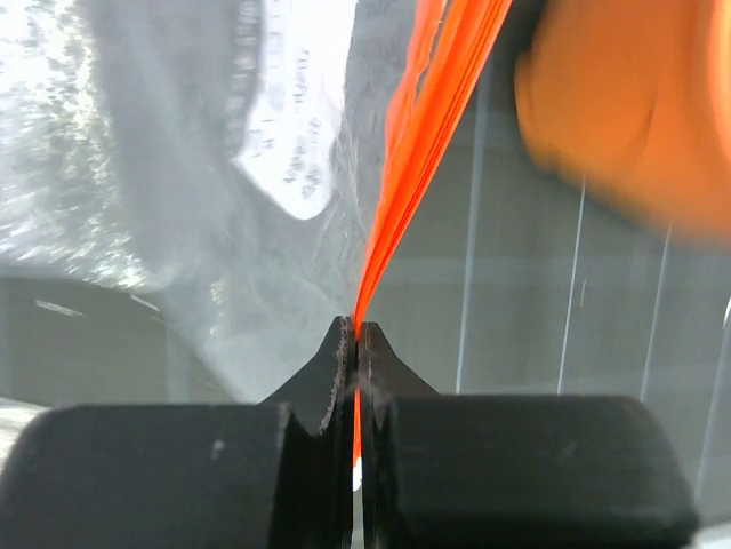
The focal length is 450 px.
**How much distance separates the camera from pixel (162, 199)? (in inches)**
11.1in, roughly.

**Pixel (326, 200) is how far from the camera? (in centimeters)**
Estimated at 31.1cm.

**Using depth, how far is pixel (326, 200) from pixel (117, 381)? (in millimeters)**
Approximately 182mm.

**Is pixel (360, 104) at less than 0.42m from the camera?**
yep

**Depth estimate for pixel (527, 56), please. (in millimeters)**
Around 337mm.

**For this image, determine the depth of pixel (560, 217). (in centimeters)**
Looks like 37.6cm.

